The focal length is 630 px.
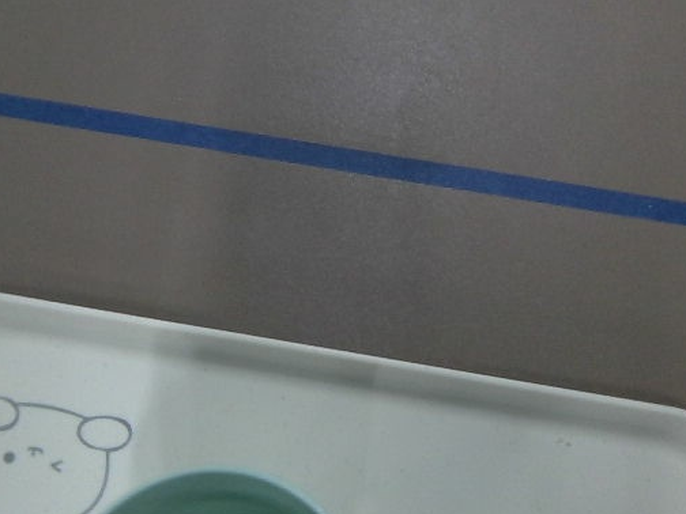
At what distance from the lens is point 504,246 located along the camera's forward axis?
0.813 ft

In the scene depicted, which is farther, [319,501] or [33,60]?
[33,60]

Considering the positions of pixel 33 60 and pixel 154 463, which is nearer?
pixel 154 463

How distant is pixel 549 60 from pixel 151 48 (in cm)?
16.8

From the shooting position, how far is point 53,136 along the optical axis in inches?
9.98

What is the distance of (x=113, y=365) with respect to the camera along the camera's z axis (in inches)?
8.84

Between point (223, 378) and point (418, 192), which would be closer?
point (223, 378)

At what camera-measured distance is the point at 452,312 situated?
9.43 inches

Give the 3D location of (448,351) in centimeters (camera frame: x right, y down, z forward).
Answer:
(3.9, 3.5, 23.5)

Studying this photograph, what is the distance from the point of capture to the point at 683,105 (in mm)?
268

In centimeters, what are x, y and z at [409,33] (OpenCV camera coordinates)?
(2.8, -9.6, 27.3)

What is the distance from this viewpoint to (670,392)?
0.235 meters

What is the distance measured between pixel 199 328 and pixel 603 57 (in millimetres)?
202

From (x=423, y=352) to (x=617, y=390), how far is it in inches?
2.83

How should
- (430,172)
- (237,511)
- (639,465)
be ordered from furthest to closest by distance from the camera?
(430,172)
(639,465)
(237,511)

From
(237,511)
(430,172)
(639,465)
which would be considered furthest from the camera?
(430,172)

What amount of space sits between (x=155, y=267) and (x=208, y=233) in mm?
24

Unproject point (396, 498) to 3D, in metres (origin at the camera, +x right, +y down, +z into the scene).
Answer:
(0.019, 0.084, 0.216)

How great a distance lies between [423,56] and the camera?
0.271 metres

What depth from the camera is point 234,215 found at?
0.810 feet

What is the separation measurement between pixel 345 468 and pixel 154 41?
7.55 inches

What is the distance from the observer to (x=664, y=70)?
27.3 centimetres

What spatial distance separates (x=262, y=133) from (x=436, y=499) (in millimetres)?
155
